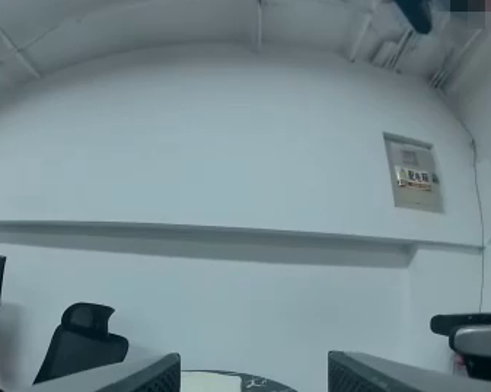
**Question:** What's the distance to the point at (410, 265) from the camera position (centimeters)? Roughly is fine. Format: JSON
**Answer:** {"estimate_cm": 109}

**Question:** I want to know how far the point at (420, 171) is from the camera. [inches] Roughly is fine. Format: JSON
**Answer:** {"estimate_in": 50}

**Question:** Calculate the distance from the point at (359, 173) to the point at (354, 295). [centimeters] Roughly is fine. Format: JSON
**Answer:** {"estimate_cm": 70}

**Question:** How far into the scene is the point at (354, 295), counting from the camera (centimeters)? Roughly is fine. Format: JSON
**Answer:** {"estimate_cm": 106}

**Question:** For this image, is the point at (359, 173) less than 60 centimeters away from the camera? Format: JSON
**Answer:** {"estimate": false}

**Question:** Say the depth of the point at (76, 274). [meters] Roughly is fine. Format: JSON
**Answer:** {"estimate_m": 1.18}

